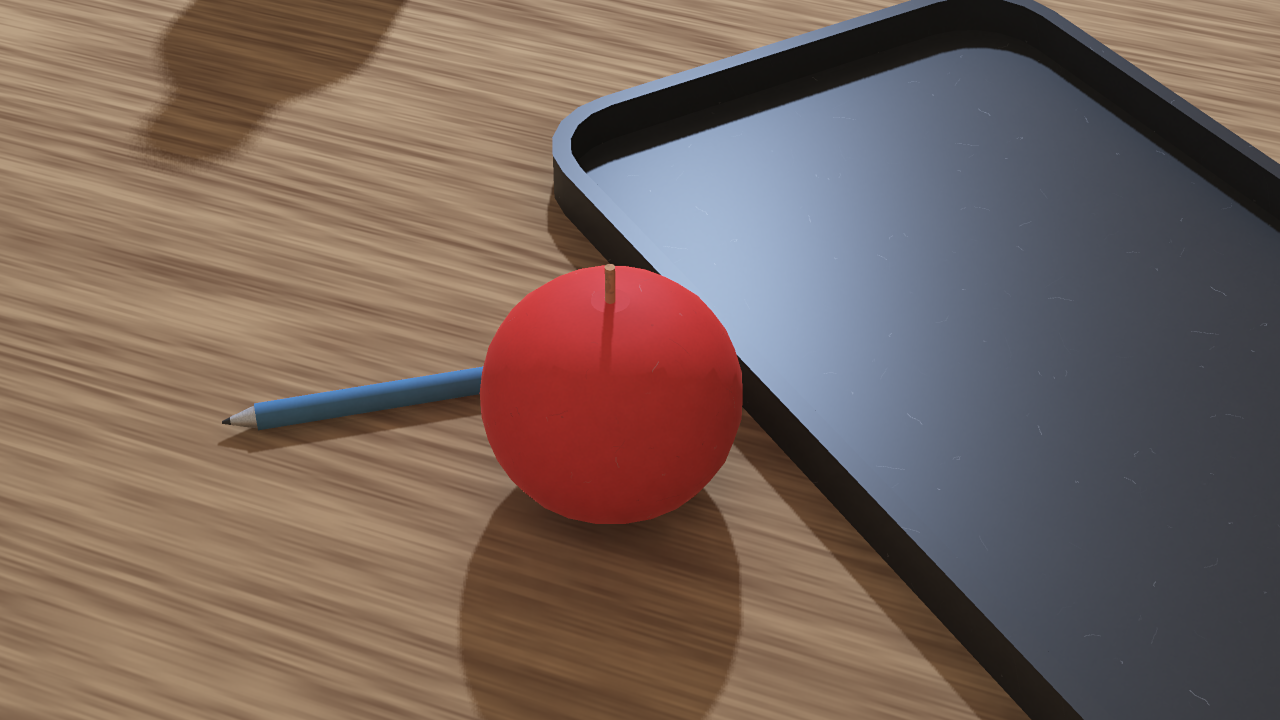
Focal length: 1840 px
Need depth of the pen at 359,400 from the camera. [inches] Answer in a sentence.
The estimated depth of the pen at 359,400 from the camera is 19.6 inches.

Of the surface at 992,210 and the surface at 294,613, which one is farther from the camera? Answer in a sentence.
Of the surface at 294,613 and the surface at 992,210, the more distant from the viewpoint is the surface at 992,210.

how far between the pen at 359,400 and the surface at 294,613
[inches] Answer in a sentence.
Between the pen at 359,400 and the surface at 294,613, the distance is 2.8 inches.

